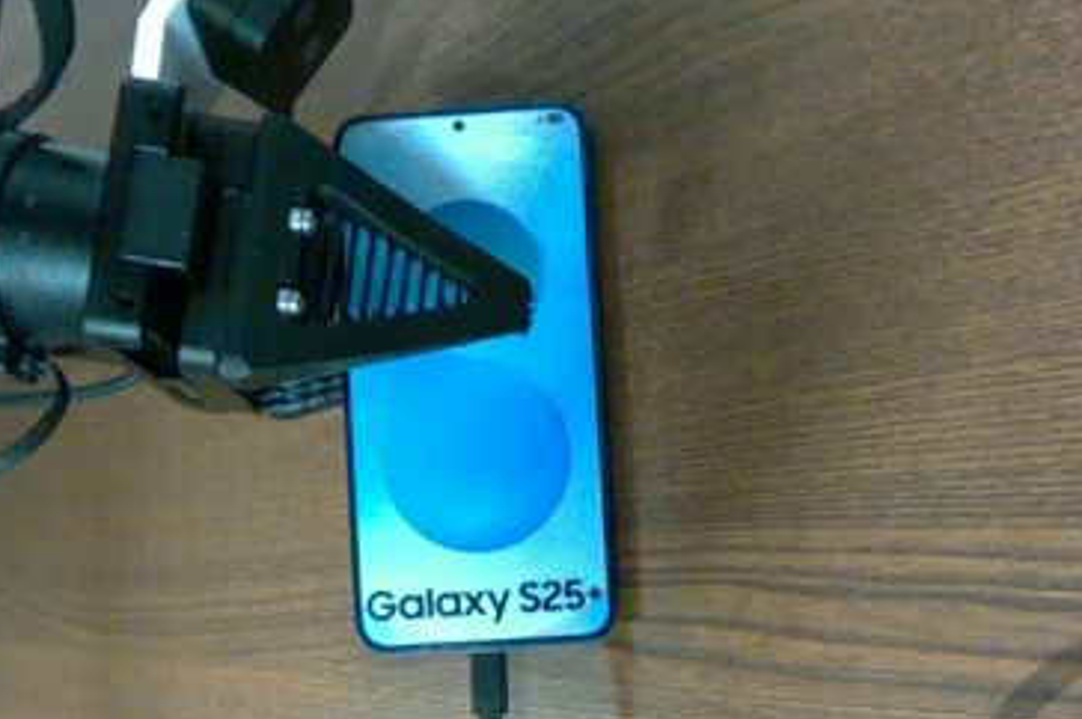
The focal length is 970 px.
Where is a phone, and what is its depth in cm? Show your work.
Location: (477, 420)
Edge pixels: (350, 385), (602, 370)
Size in the image = √((602 - 350)² + (385 - 370)²) = 252 px
Physical size ≈ 7.6 cm
Distance from the camera = focal length × physical size / size in the image = 970 × 7.6 / 252 = 29.3 cm
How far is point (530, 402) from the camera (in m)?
0.282
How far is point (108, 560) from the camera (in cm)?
52.4
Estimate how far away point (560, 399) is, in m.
0.281
